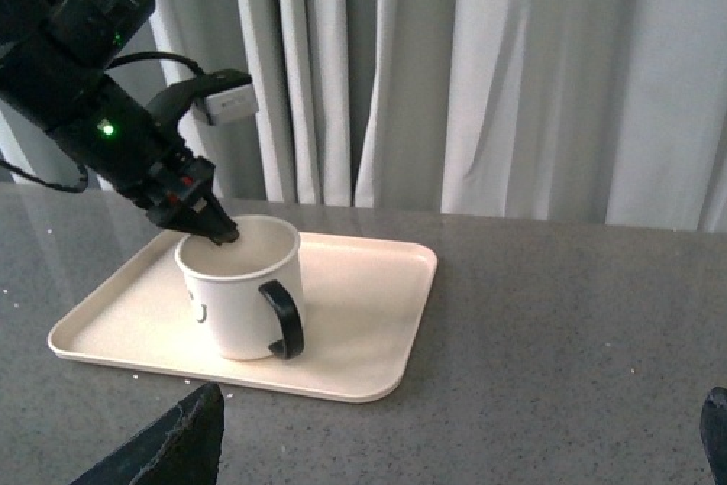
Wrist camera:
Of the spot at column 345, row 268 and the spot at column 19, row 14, the spot at column 19, row 14 is higher.
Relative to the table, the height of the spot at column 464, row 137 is 10 centimeters.
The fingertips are 24 centimeters off the table.
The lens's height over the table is 31 centimeters.
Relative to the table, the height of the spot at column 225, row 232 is 10 centimeters.
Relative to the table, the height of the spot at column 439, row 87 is 15 centimeters.
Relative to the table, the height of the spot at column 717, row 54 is 20 centimeters.
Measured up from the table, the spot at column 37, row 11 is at 27 centimeters.
